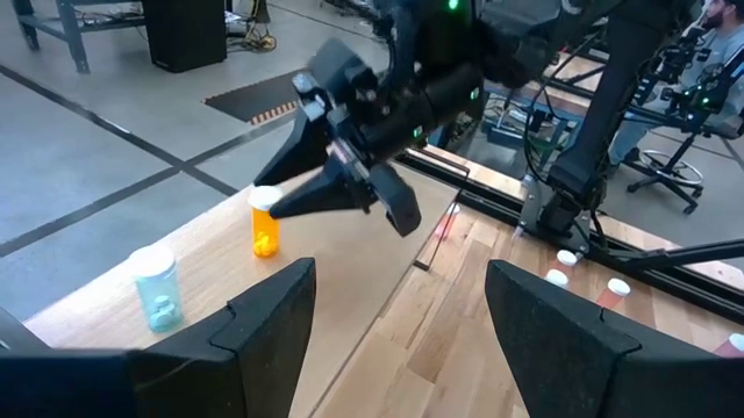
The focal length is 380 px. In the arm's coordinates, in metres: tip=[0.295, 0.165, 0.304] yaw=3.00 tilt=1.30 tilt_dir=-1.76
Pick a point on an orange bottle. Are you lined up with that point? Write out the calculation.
Orange bottle: at (264, 196)
Going straight down, the gripper lands: below the image
Gap right in the image ≈ -0.085 m
Gap up in the image ≈ 0.183 m
Image right, in the arm's axes = (cos(yaw), sin(yaw)) = (cos(3.00), sin(3.00)) = (-0.990, 0.141)
Image up, in the arm's axes = (-sin(yaw), cos(yaw)) = (-0.141, -0.990)
Move = gap right × image right + gap up × image up = -0.085 × (-0.990, 0.141) + 0.183 × (-0.141, -0.990) = (0.058, -0.193) m
New position = tip + move = (0.295, 0.165) + (0.058, -0.193) = (0.353, -0.028) m
Length of the move = √(0.058² + (-0.193)²) = 0.202 m
Lined up (within 0.02 m)? 0.202 ≥ 0.02, so no
